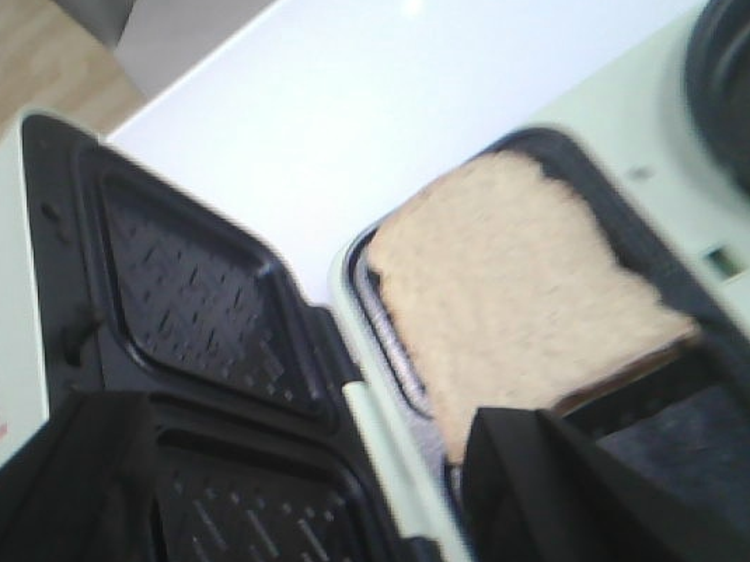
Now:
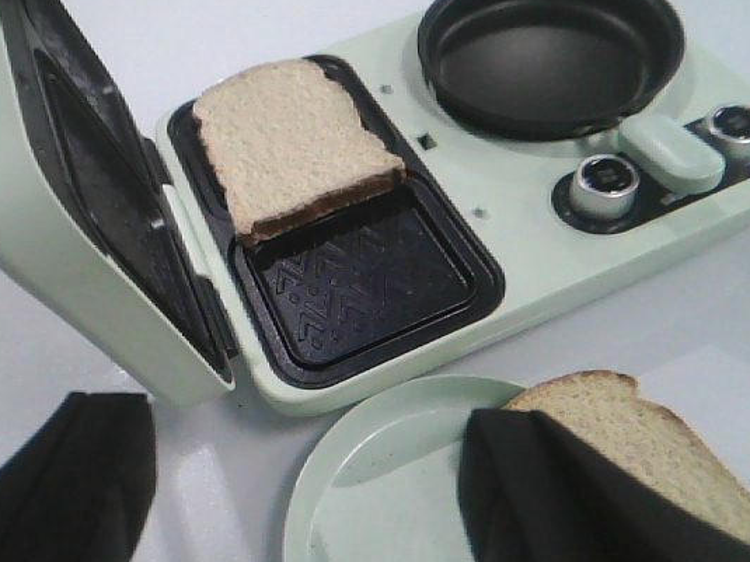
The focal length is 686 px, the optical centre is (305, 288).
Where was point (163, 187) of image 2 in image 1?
[346, 392]
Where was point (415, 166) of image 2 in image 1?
[709, 312]
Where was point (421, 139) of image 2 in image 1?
[713, 257]
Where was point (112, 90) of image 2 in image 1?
[270, 267]
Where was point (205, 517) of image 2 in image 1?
out of view
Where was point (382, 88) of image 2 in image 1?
[635, 173]
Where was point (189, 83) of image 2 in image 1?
[367, 163]
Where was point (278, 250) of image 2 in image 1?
hidden
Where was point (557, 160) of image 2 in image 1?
out of view
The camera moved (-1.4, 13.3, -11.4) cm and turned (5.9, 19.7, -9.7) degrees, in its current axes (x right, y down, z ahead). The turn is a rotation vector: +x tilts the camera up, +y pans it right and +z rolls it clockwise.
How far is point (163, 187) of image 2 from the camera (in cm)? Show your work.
Match in image 1: (346, 392)
Lens distortion: small
Corrected for the turn = (346, 392) rotated by (-5.9, -19.7, 9.7) degrees = (78, 457)
Parallax in y = 457 - 187 = 270 px
Pixels from centre = 457 - 288 = 169 px
Depth = (focal length * move down - pixels from centre * move ahead) / parallax = (686 * 13.3 - 169 * (-11.4)) / 270 = (9123.8 - (-1926.6)) / 270 = 11050.4 / 270 = 40.9 cm
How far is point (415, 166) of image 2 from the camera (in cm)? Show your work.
Match in image 1: (709, 312)
Lens distortion: small
Corrected for the turn = (709, 312) rotated by (-5.9, -19.7, 9.7) degrees = (426, 418)
Parallax in y = 418 - 166 = 252 px
Pixels from centre = 418 - 288 = 130 px
Depth = (focal length * move down - pixels from centre * move ahead) / parallax = (686 * 13.3 - 130 * (-11.4)) / 252 = (9123.8 - (-1482)) / 252 = 10605.8 / 252 = 42.1 cm
